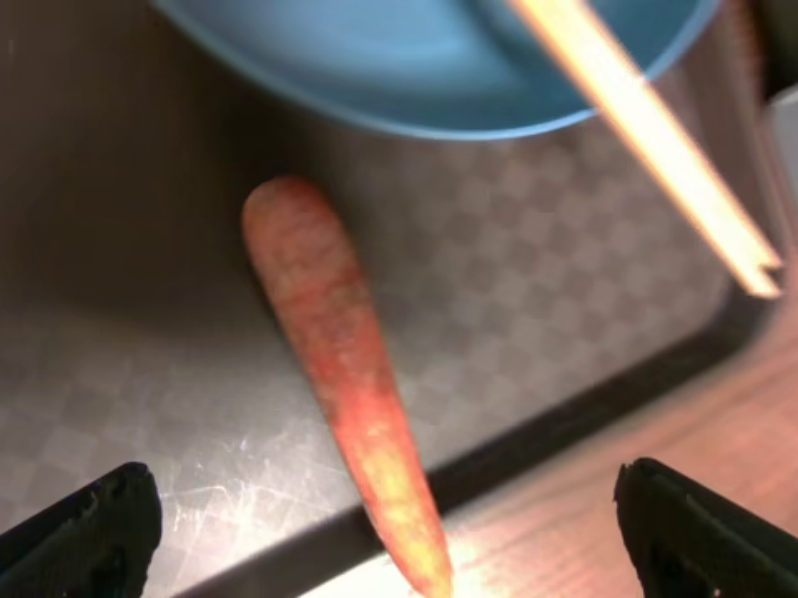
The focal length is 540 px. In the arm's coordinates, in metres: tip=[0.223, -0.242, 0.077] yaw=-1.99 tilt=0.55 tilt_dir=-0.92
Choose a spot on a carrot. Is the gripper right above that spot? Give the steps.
Carrot: pixel (301, 249)
Going straight down, the gripper lands at: (320, 421)
Error right in the image ≈ -0.007 m
Error up in the image ≈ 0.048 m
Image right, in the arm's axes = (cos(yaw), sin(yaw)) = (cos(-1.99), sin(-1.99)) = (-0.407, -0.913)
Image up, in the arm's axes = (-sin(yaw), cos(yaw)) = (0.913, -0.407)
Move = error right · image right + error up · image up = -0.007 · (-0.407, -0.913) + 0.048 · (0.913, -0.407) = (0.047, -0.013) m
New position = tip + move = (0.223, -0.242) + (0.047, -0.013) = (0.270, -0.255) m
Length of the move = √(0.047² + (-0.013)²) = 0.049 m
Lined up (within 0.02 m)? 0.049 ≥ 0.02, so no
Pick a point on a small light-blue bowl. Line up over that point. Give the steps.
Small light-blue bowl: pixel (431, 68)
Going straight down, the gripper lands at: (320, 421)
Error right in the image ≈ 0.039 m
Error up in the image ≈ 0.114 m
Image right, in the arm's axes = (cos(yaw), sin(yaw)) = (cos(-1.99), sin(-1.99)) = (-0.407, -0.913)
Image up, in the arm's axes = (-sin(yaw), cos(yaw)) = (0.913, -0.407)
Move = error right · image right + error up · image up = 0.039 · (-0.407, -0.913) + 0.114 · (0.913, -0.407) = (0.088, -0.082) m
New position = tip + move = (0.223, -0.242) + (0.088, -0.082) = (0.311, -0.324) m
Length of the move = √(0.088² + (-0.082)²) = 0.120 m
Lined up already (within 0.02 m)? 0.120 ≥ 0.02, so no
